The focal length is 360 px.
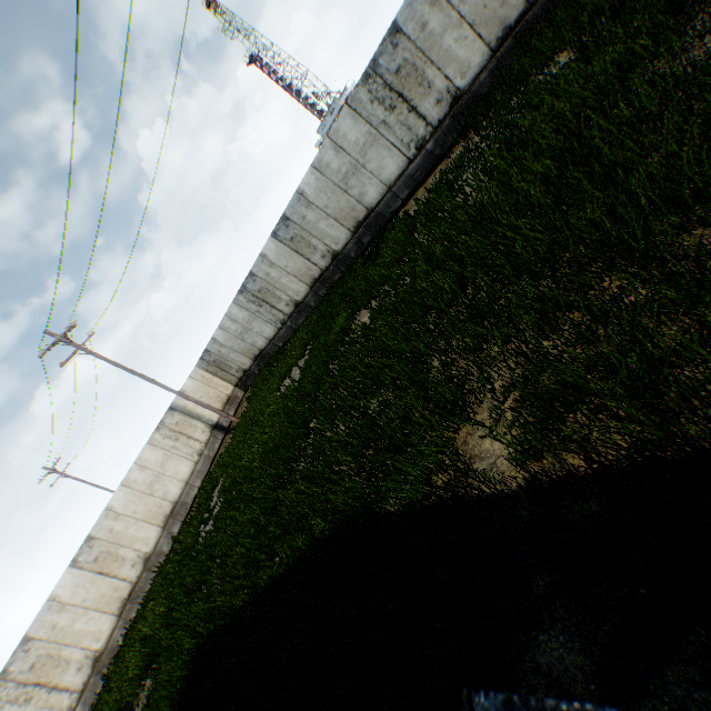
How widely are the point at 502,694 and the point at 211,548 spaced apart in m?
10.8

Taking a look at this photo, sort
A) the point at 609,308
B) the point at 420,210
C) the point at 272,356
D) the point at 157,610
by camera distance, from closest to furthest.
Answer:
the point at 609,308, the point at 420,210, the point at 157,610, the point at 272,356

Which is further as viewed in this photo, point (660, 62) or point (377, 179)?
point (377, 179)

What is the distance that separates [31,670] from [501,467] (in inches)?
784

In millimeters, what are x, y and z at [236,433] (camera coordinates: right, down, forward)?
(-5942, 3897, 17688)

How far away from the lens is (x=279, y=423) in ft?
40.6

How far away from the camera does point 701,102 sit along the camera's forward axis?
3965 millimetres

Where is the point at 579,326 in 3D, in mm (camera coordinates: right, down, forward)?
(2460, -323, 3906)

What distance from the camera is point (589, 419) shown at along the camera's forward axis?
3.43 m

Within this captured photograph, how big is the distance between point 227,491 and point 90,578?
335 inches

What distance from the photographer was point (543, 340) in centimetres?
435

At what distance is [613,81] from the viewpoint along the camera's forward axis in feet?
17.6

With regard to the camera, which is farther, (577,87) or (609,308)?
(577,87)

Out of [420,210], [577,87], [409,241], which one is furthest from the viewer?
[420,210]

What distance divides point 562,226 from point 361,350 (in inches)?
186

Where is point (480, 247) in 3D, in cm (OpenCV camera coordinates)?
(235, -204, 669)

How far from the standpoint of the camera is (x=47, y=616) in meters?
14.4

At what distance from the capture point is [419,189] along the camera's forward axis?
13.5 meters

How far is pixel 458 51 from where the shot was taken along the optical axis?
34.9ft

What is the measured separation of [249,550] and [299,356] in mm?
8480

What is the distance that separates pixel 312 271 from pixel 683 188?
14575 mm

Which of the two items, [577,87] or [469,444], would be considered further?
[577,87]

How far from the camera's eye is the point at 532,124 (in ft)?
23.2
